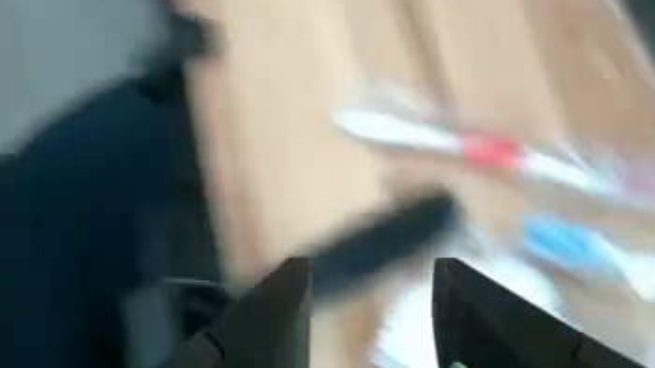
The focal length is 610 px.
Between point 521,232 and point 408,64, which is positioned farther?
point 408,64

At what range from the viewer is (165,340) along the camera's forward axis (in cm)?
27.7

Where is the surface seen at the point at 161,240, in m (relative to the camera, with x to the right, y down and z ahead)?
(-0.085, 0.029, 0.313)

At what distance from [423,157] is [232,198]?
0.110 meters

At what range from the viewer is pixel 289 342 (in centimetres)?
7.4

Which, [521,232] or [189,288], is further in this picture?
[189,288]

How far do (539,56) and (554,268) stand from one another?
96 millimetres

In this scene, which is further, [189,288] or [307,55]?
[307,55]

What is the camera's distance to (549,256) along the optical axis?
26.1cm

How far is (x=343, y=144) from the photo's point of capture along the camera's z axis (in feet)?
1.038

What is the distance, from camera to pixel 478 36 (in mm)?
295

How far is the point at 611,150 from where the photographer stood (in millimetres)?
259

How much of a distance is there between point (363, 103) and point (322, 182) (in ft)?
0.150

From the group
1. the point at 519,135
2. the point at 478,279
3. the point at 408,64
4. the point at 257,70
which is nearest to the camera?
the point at 478,279

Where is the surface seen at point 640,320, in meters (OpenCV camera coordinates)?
(0.124, 0.054, 0.243)

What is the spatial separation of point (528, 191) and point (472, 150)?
1.25 inches

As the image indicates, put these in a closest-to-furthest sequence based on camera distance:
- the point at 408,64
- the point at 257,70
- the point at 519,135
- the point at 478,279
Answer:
1. the point at 478,279
2. the point at 519,135
3. the point at 408,64
4. the point at 257,70

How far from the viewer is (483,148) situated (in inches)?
11.12

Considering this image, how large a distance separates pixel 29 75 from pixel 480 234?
1.579 m

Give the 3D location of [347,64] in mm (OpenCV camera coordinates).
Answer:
(10, -63, 324)

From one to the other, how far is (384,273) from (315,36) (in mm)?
136

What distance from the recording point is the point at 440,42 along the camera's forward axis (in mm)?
303

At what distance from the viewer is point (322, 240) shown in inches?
12.24
